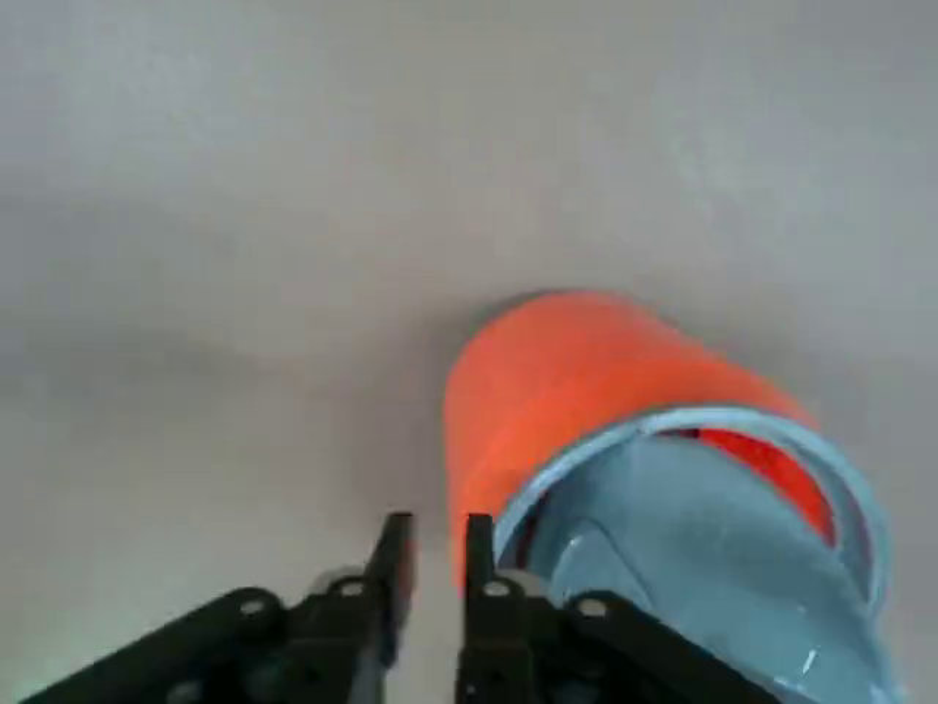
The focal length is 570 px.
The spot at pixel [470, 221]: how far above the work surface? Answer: 0 millimetres
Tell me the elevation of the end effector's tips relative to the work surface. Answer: 259 millimetres
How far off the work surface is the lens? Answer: 395 millimetres
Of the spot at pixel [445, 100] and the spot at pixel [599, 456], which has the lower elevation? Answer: the spot at pixel [445, 100]
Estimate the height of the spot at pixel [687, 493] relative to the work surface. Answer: 219 millimetres
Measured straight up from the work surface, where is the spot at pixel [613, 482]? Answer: 210 millimetres
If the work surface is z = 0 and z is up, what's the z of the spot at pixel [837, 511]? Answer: 189 millimetres
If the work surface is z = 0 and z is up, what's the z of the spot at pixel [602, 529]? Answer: 220 millimetres
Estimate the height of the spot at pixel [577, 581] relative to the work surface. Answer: 231 millimetres
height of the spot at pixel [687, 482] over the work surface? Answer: 216 millimetres
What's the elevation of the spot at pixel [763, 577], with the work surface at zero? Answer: 254 millimetres
